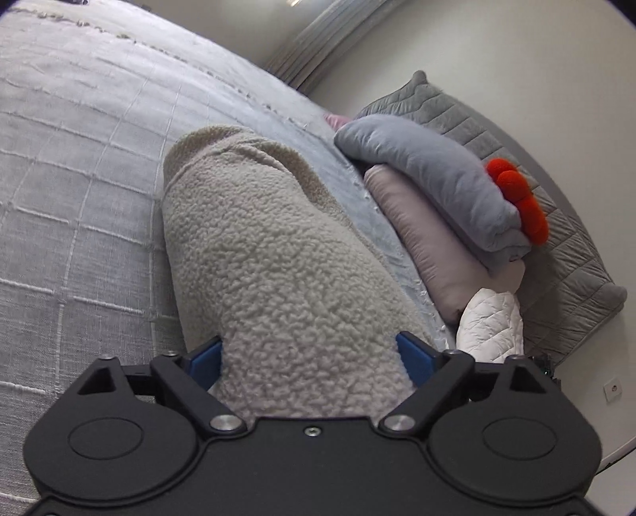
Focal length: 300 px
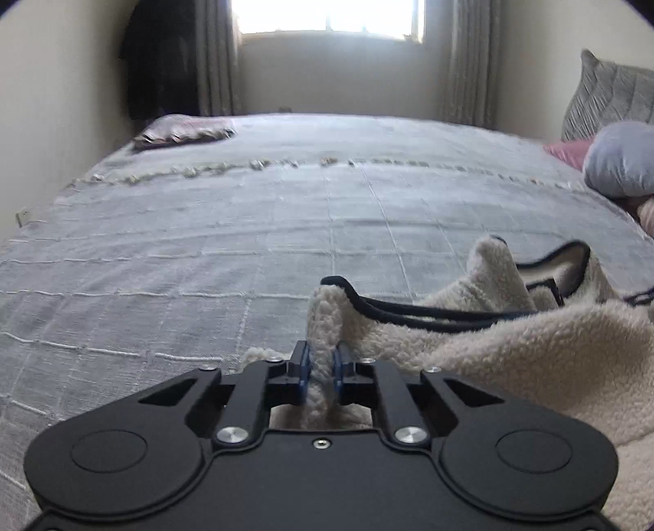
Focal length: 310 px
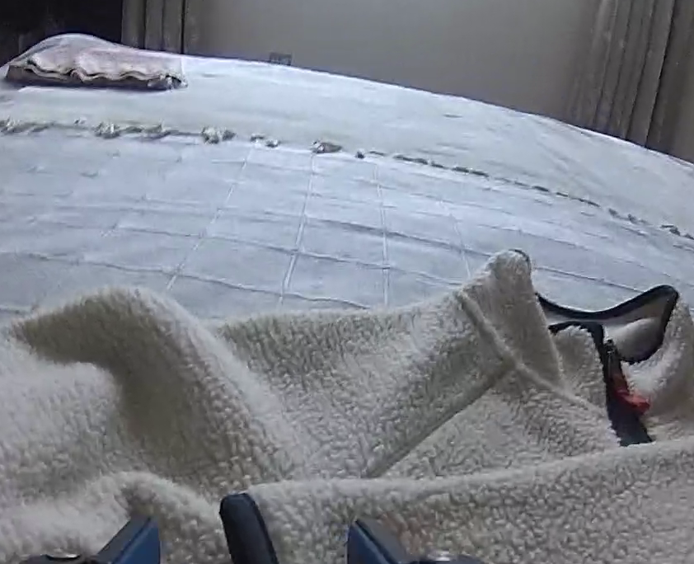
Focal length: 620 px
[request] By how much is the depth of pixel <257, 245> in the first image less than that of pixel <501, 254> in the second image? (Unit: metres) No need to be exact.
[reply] 0.08 m
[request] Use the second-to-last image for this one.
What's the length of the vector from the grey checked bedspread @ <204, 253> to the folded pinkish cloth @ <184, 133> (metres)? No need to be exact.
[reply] 0.65 m
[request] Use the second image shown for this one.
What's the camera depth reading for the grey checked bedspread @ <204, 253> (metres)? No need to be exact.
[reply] 0.31 m
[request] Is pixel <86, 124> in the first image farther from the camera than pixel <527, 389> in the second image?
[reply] yep
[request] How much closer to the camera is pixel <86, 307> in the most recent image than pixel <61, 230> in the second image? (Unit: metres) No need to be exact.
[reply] 0.07 m
